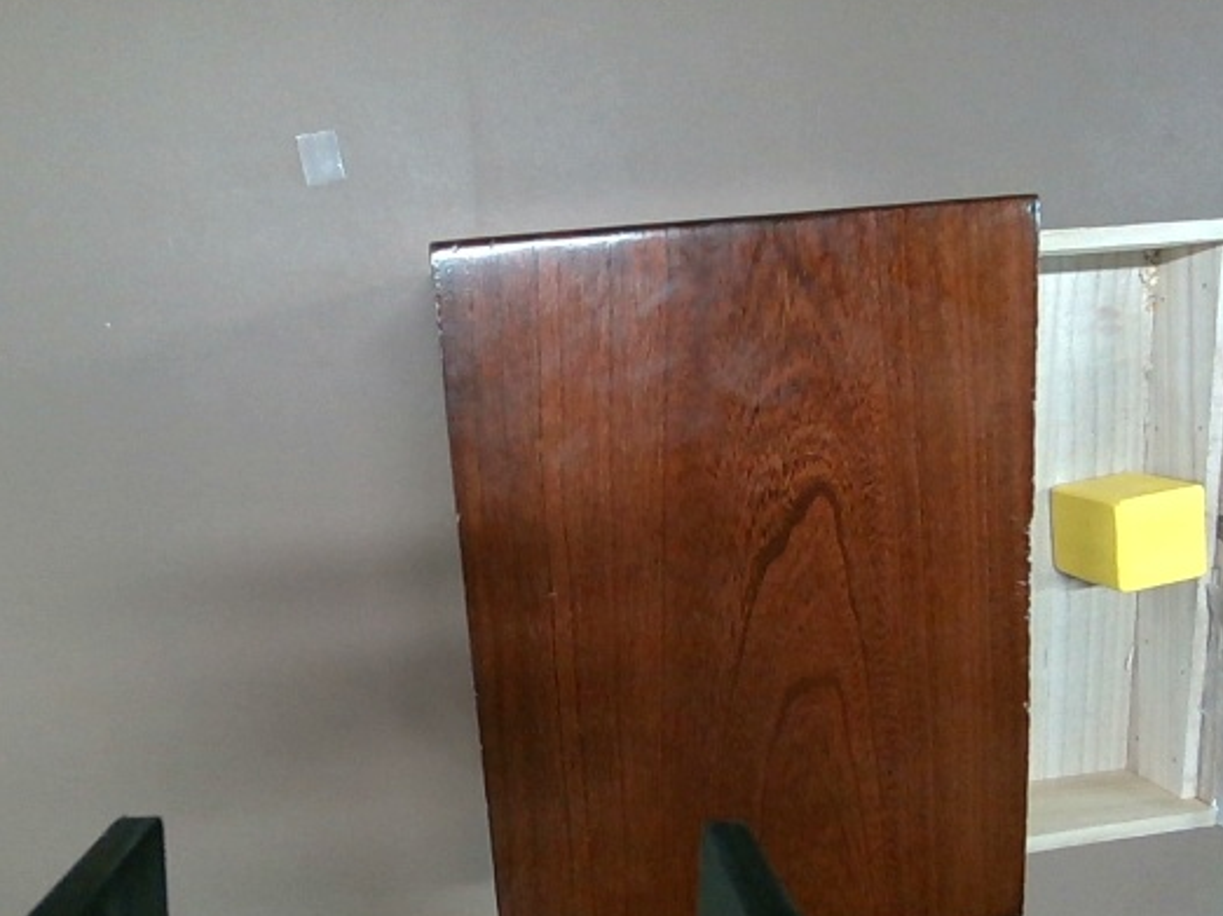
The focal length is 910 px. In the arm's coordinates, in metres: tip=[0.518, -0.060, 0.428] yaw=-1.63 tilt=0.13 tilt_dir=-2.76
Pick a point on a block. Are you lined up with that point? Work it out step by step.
Block: pixel (1128, 530)
Where the gripper would land: (438, 460)
Error right in the image ≈ 0.349 m
Error up in the image ≈ -0.019 m
Image right, in the arm's axes = (cos(yaw), sin(yaw)) = (cos(-1.63), sin(-1.63)) = (-0.059, -0.998)
Image up, in the arm's axes = (-sin(yaw), cos(yaw)) = (0.998, -0.059)
Move = error right · image right + error up · image up = 0.349 · (-0.059, -0.998) + (-0.019) · (0.998, -0.059) = (-0.040, -0.347) m
Goal = tip + move = (0.518, -0.060) + (-0.040, -0.347) = (0.478, -0.407) m
Distance to move = √((-0.040)² + (-0.347)²) = 0.349 m
Lined up (within 0.02 m)? 0.349 ≥ 0.02, so no
